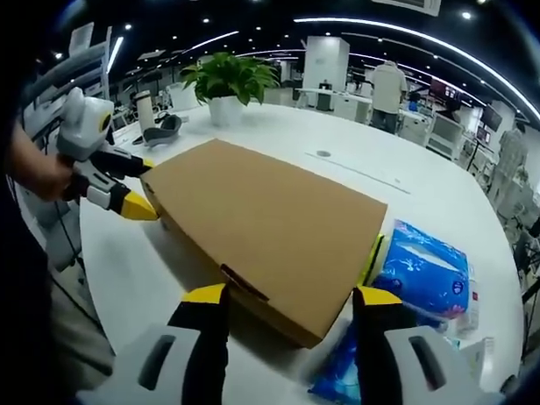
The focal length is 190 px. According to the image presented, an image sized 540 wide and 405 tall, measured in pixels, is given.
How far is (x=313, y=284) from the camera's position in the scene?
4.04 inches

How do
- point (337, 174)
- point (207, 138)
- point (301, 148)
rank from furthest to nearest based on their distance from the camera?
point (207, 138) → point (301, 148) → point (337, 174)

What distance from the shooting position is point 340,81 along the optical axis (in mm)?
4441

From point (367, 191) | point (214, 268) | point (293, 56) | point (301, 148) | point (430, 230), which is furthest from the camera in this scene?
point (293, 56)

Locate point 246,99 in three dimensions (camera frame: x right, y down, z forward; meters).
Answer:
(-0.096, -0.396, 0.630)

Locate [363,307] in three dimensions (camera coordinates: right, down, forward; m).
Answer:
(0.050, 0.058, 0.080)

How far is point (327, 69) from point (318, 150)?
5.430m

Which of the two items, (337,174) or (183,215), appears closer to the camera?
(183,215)

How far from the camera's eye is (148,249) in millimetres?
233

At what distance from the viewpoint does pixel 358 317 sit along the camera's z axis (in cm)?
8.0

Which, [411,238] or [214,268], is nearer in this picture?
[214,268]

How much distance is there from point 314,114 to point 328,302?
1013 millimetres

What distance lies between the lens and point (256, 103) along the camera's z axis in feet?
3.860

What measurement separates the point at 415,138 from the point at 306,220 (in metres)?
3.051

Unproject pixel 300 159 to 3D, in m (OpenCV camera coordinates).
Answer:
(0.076, -0.110, 0.455)

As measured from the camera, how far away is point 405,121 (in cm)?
207.1

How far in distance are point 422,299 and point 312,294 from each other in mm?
143

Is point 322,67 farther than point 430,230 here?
Yes

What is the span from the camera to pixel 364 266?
0.111m

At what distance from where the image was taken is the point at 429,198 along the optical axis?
0.335 meters

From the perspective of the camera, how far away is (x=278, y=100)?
15.370ft

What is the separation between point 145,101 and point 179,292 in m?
0.673

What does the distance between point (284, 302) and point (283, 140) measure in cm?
53.3
